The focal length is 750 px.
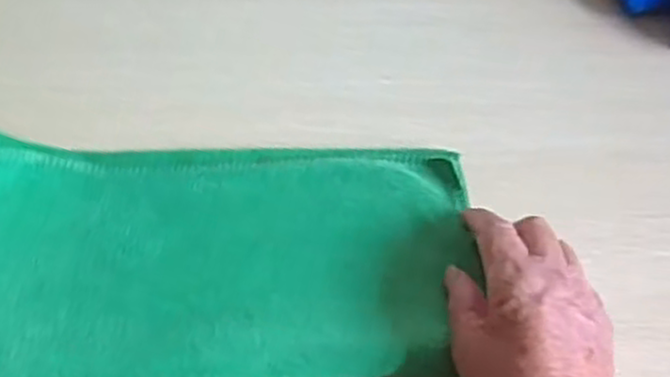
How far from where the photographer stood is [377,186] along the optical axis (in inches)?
18.11

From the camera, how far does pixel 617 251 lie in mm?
471

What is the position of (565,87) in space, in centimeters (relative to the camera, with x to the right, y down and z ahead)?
(16.8, -7.4, 55.6)

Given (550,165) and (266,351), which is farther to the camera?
(550,165)

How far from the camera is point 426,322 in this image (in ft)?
1.328

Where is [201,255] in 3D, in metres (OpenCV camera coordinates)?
(-0.077, 0.038, 0.427)

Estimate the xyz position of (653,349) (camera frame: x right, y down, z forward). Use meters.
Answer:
(0.179, 0.091, 0.429)

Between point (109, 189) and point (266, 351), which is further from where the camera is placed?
point (109, 189)

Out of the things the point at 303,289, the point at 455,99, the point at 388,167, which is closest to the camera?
the point at 303,289

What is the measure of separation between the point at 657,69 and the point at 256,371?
15.43 inches

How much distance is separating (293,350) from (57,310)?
0.129 m

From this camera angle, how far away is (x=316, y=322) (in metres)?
0.403

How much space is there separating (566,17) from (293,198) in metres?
0.292

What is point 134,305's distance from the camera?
40.2 cm

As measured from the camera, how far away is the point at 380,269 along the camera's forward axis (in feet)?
1.399

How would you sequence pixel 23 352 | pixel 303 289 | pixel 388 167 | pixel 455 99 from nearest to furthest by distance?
pixel 23 352 < pixel 303 289 < pixel 388 167 < pixel 455 99

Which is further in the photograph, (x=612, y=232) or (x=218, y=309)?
(x=612, y=232)

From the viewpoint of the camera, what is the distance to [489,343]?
36.6 cm

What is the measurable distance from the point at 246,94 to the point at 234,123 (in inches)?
1.11

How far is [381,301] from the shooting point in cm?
41.4

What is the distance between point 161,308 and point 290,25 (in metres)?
0.264

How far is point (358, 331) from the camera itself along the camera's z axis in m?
0.402

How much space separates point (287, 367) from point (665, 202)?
28.0 cm
